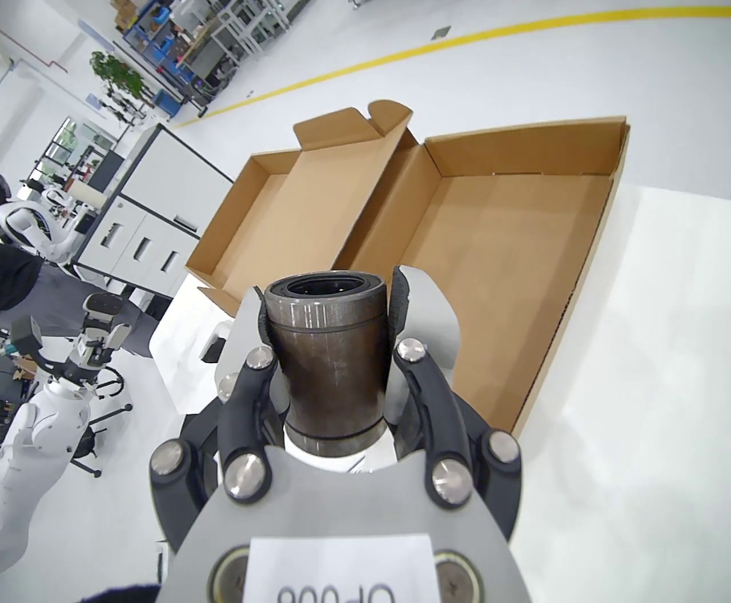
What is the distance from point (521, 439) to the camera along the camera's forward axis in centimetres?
23.3

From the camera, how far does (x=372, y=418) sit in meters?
0.108

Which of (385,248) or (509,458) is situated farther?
(385,248)

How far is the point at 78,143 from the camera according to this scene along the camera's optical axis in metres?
4.443

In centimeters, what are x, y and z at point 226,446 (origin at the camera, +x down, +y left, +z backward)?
(3.8, 3.1, -6.3)

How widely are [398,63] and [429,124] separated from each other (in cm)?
81.4

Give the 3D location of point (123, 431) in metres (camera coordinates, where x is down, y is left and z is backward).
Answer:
(1.130, 1.822, -2.016)

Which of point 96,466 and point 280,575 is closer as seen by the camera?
point 280,575

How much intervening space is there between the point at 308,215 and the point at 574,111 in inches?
53.26

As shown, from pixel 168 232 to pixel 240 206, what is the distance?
0.977 meters

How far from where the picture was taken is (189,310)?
664 mm

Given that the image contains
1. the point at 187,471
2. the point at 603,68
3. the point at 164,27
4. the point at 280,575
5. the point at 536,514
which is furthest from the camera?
the point at 164,27

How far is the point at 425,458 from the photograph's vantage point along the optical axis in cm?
6.0

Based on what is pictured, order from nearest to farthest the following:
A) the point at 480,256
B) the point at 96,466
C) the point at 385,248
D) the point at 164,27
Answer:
the point at 480,256 → the point at 385,248 → the point at 96,466 → the point at 164,27

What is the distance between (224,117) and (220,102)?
0.791m

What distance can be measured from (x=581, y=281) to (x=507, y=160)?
0.581 ft

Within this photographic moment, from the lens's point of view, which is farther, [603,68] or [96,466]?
[96,466]

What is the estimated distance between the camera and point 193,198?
140.5 cm

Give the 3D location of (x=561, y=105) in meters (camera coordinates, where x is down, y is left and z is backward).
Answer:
(-0.797, -0.900, -1.111)

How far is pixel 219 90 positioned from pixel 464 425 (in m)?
6.159

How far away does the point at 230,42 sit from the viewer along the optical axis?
411.4cm

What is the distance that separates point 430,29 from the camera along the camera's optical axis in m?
1.855

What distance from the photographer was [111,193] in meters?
1.163
